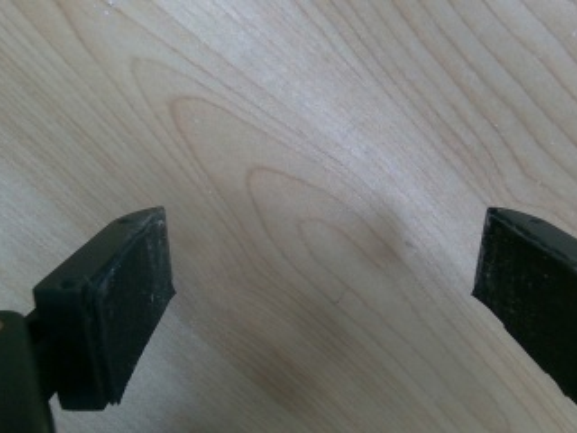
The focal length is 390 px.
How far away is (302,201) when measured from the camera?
119 millimetres

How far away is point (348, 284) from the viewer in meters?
0.122

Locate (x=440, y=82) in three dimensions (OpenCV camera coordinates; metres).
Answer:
(0.048, -0.042, 0.120)

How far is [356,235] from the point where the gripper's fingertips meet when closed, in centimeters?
1.3

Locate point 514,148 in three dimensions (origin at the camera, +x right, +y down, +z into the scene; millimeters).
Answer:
(73, -22, 124)

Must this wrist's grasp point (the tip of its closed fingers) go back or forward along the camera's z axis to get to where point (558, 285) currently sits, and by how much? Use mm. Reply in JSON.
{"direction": "back", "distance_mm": 40}

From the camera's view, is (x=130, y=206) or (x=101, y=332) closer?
(x=101, y=332)

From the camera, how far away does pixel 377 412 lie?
12.6 centimetres

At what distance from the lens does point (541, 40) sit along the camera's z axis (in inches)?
4.81

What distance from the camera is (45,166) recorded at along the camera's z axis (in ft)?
0.372

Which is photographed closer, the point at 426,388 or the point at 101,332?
the point at 101,332

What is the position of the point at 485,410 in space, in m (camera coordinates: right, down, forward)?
(0.067, 0.065, 0.129)

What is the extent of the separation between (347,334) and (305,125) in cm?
6.6

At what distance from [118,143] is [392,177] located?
0.270 ft

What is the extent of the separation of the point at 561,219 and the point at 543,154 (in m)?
0.023

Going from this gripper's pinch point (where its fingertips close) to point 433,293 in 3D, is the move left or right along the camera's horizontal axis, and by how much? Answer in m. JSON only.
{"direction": "right", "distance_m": 0.034}

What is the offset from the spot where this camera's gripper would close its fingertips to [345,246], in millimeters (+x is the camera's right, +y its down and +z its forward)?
(5, 3, 10)

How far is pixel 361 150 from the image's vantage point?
120mm

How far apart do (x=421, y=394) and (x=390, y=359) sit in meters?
0.016

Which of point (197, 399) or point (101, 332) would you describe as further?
point (197, 399)

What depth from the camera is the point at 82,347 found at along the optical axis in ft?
0.204

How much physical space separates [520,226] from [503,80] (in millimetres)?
63

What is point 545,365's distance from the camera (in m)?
0.077

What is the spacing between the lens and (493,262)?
0.092 meters

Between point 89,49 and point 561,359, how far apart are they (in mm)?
138
